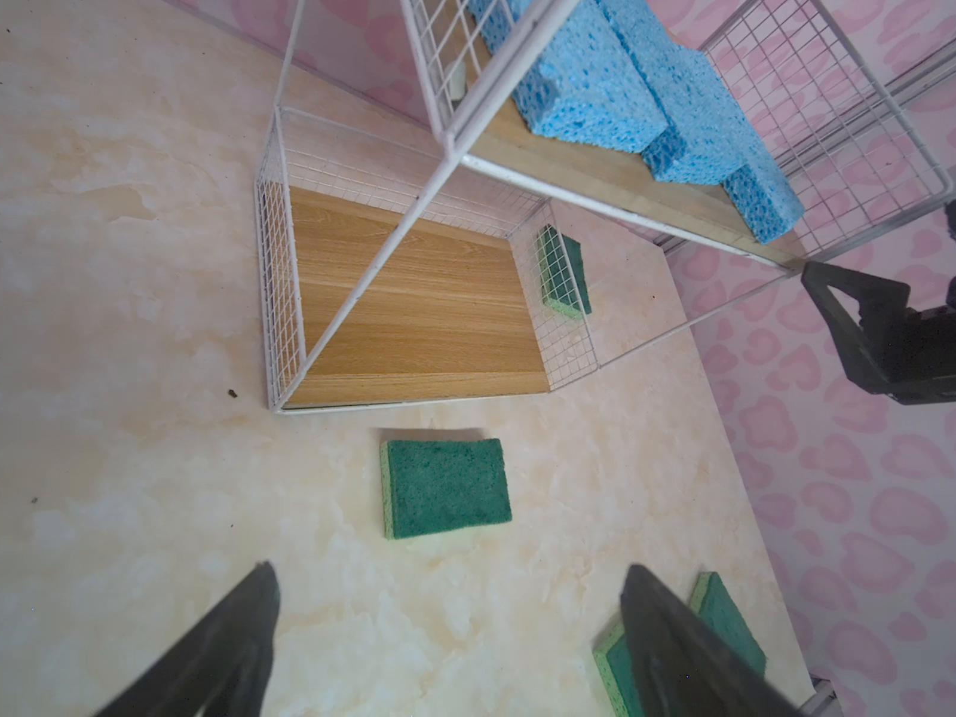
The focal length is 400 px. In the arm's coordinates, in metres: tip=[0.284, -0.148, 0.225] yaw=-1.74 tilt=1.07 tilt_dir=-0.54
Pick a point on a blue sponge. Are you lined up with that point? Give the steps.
Blue sponge: at (583, 98)
Spot straight below the gripper: (261, 585)
Offset right in the image ≈ 0.017 m
Offset up in the image ≈ 0.127 m
Image right, in the arm's axes = (cos(yaw), sin(yaw)) = (cos(-1.74), sin(-1.74)) = (-0.168, -0.986)
Image up, in the arm's axes = (-sin(yaw), cos(yaw)) = (0.986, -0.168)
Move = offset right × image right + offset up × image up = 0.017 × (-0.168, -0.986) + 0.127 × (0.986, -0.168) = (0.122, -0.038) m
Target = tip + move = (0.284, -0.148) + (0.122, -0.038) = (0.406, -0.186) m
Distance to move = √(0.122² + (-0.038)²) = 0.128 m
Lined up (within 0.02 m)? 0.128 ≥ 0.02, so no
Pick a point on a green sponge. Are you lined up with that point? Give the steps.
Green sponge: at (444, 479)
Spot straight below the gripper: (261, 585)
Offset right in the image ≈ 0.123 m
Offset up in the image ≈ 0.073 m
Image right, in the arm's axes = (cos(yaw), sin(yaw)) = (cos(-1.74), sin(-1.74)) = (-0.168, -0.986)
Image up, in the arm's axes = (-sin(yaw), cos(yaw)) = (0.986, -0.168)
Move = offset right × image right + offset up × image up = 0.123 × (-0.168, -0.986) + 0.073 × (0.986, -0.168) = (0.051, -0.134) m
Target = tip + move = (0.284, -0.148) + (0.051, -0.134) = (0.335, -0.282) m
Distance to move = √(0.051² + (-0.134)²) = 0.143 m
Lined up (within 0.02 m)? 0.143 ≥ 0.02, so no
